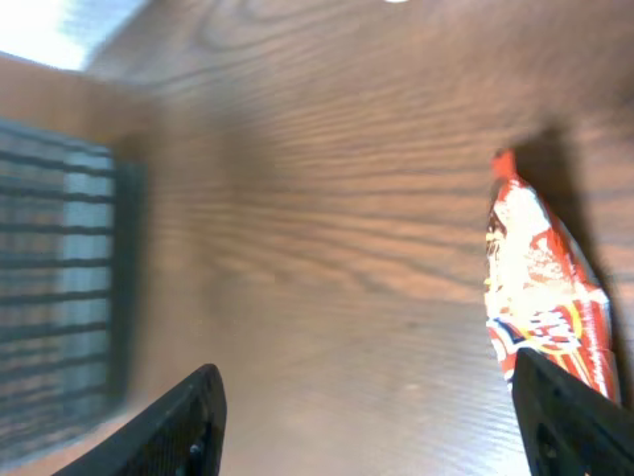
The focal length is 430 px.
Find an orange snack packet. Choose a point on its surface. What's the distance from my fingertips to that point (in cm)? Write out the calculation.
Where the fingertips would meet: pixel (354, 393), depth ≈ 9.5 cm
Orange snack packet: pixel (546, 296), depth ≈ 18.6 cm
Forward = object depth − fingertip depth = 18.6 − 9.5 = 9.1 cm
Right of the fingertips ≈ 8.3 cm
Down from the fingertips ≈ -0.8 cm
Straight-line distance = √(forward² + right² + down²) = √(9.1² + 8.3² + (-0.8)²) = 12.3 cm
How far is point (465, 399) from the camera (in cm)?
22.7
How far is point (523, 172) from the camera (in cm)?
21.2
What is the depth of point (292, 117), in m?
0.336
